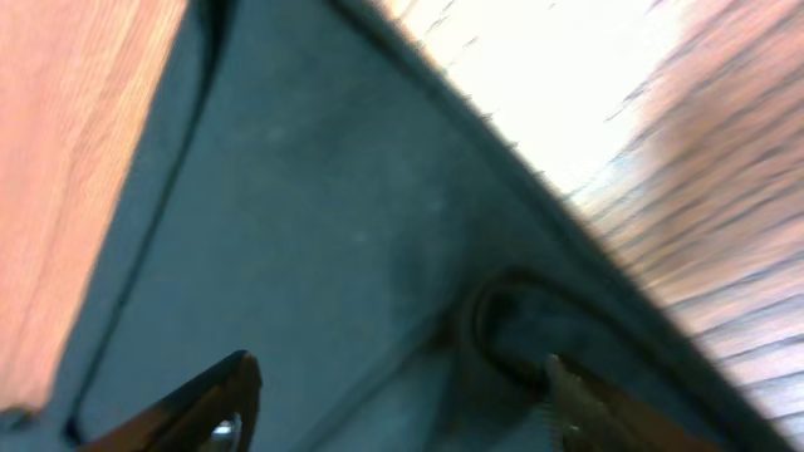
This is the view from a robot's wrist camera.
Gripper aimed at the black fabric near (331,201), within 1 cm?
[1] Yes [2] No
[2]
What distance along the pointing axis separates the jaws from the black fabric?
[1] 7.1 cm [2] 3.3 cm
[1]
